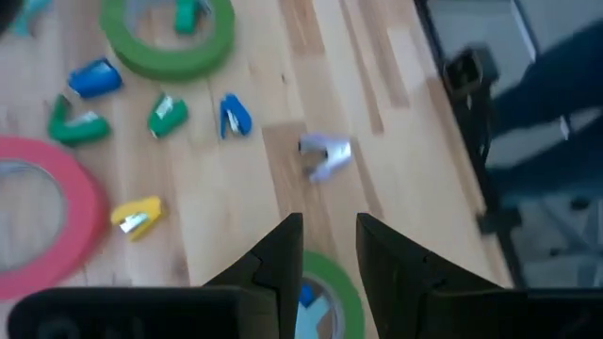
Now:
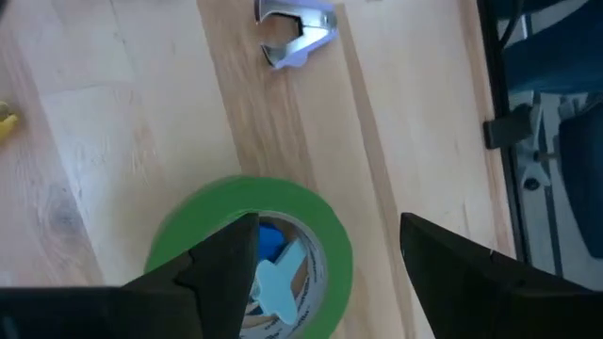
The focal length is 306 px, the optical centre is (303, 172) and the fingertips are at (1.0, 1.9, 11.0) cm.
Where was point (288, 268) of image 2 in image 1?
[315, 314]
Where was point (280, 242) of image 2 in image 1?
[311, 296]
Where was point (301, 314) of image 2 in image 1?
out of view
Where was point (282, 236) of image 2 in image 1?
[312, 292]
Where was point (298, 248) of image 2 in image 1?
[323, 301]
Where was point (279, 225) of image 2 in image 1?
[311, 285]
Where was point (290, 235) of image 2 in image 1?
[318, 292]
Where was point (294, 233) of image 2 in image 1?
[321, 292]
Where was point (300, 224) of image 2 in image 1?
[324, 284]
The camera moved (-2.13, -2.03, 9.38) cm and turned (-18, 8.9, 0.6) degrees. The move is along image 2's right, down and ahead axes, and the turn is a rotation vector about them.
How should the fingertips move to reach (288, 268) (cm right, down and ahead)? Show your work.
Match in image 1: (315, 314)
Lens distortion: small
Without the rotation = (315, 314) rotated by (18, -8.9, -0.6) degrees = (269, 209)
Parallax in y = 209 − 268 = -59 px
Pixels from centre = 209 − 172 = 37 px
Depth = (focal length × move down − pixels from centre × move ahead) / parallax = (306 × (-2.03) − 37 × 9.38) / (-59) = (-621.18 − 347.06) / (-59) = -968.24 / (-59) = 16.4 cm
Right of the camera = (x − centre x) × depth / focal length = (288 − 303) × 16.4 / 306 = -0.8 cm
Down from the camera = (y − centre y) × depth / focal length = (268 − 172) × 16.4 / 306 = 5.1 cm
Offset = (right, down, depth) − fingertips = (-0.8, 5.1, 16.4) − (1.0, 1.9, 11.0) = (-1.8, 3.2, 5.4) cm
Between the fingers? no
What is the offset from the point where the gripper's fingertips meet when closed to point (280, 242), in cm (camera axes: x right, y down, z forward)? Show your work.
Match in image 1: (311, 296)
Lens distortion: small
Without the rotation = (311, 296) rotated by (18, -8.9, -0.6) degrees = (265, 194)
Parallax in y = 194 − 242 = -48 px
Pixels from centre = 194 − 172 = 22 px
Depth = (focal length × move down − pixels from centre × move ahead) / parallax = (306 × (-2.03) − 22 × 9.38) / (-48) = (-621.18 − 206.36) / (-48) = -827.54 / (-48) = 17.2 cm
Right of the camera = (x − centre x) × depth / focal length = (280 − 303) × 17.2 / 306 = -1.3 cm
Down from the camera = (y − centre y) × depth / focal length = (242 − 172) × 17.2 / 306 = 3.9 cm
Offset = (right, down, depth) − fingertips = (-1.3, 3.9, 17.2) − (1.0, 1.9, 11.0) = (-2.3, 2.0, 6.2) cm
Between the fingers? no
